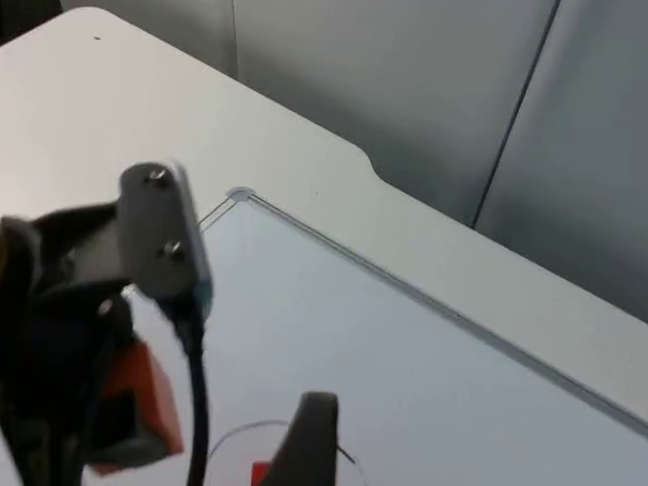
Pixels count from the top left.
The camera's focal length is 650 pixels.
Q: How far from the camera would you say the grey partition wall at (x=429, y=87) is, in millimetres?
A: 710 millimetres
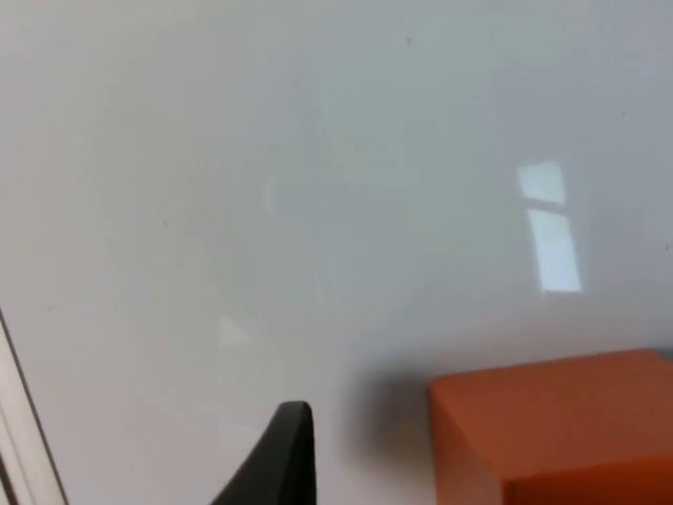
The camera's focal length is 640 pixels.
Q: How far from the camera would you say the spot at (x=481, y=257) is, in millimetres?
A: 145 millimetres
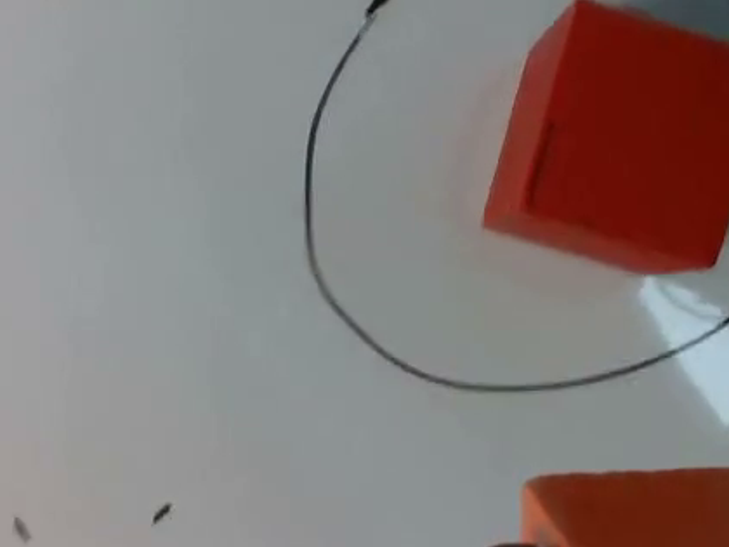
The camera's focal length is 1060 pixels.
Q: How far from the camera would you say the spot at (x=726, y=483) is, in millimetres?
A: 126 millimetres
